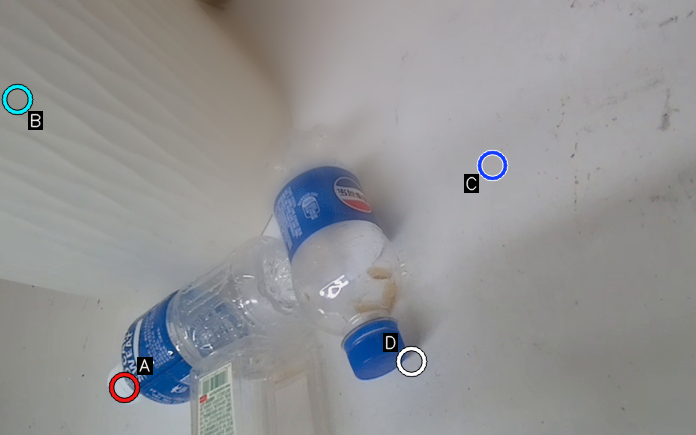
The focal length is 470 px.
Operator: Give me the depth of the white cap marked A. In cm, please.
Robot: ~34.8 centimetres
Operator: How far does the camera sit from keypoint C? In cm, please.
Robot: ~27.7 centimetres
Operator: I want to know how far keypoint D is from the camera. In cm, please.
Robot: ~25.7 centimetres
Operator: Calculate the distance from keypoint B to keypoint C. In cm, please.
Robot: ~24.7 centimetres
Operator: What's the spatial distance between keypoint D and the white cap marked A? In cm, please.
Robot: ~21.6 centimetres
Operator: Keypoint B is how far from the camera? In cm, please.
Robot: ~26.1 centimetres
